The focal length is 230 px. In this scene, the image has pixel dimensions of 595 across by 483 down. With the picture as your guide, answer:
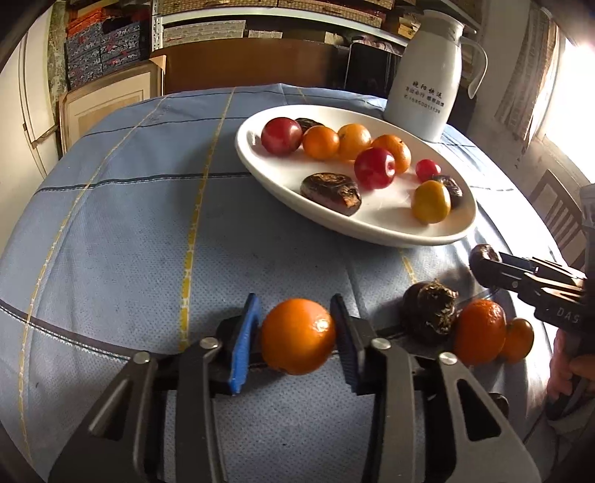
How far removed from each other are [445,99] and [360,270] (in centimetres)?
41.6

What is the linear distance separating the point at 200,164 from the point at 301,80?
39.93 inches

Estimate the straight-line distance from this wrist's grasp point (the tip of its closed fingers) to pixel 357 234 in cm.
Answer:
5.7

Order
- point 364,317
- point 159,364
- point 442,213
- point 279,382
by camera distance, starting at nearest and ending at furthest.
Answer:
1. point 159,364
2. point 279,382
3. point 364,317
4. point 442,213

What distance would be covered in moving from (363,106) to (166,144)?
0.420 metres

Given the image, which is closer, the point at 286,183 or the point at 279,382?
the point at 279,382

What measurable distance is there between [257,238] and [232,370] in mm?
105

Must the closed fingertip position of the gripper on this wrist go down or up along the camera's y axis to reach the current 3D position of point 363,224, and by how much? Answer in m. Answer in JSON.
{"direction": "up", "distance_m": 0.046}

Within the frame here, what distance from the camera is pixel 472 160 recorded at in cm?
36.7

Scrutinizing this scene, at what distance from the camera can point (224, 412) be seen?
8.7cm

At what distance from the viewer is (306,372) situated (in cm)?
9.2

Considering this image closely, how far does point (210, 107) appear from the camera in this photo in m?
0.333

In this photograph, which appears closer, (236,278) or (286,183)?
(236,278)

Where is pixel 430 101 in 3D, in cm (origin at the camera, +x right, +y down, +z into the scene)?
(25.9, -27.2, 31.5)

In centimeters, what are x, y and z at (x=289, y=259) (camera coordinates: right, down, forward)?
(-0.3, 1.0, 15.3)

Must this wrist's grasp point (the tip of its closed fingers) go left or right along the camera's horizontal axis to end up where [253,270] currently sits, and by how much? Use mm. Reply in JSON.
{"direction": "left", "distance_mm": 26}

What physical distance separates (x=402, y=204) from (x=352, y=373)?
172 millimetres

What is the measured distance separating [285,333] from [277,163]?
0.165 metres

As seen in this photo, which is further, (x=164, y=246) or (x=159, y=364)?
(x=164, y=246)

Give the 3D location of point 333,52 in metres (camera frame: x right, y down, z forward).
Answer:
(0.192, -0.944, 0.818)

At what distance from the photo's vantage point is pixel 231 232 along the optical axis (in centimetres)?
16.2

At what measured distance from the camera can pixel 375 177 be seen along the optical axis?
7.24 inches

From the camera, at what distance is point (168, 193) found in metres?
0.180

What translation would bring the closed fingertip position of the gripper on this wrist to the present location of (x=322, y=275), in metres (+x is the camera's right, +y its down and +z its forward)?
(0.018, -0.015, 0.017)

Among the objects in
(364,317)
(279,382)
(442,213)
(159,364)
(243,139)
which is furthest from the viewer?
(243,139)

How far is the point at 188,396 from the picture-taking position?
0.164ft

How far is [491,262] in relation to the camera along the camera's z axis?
0.135 metres
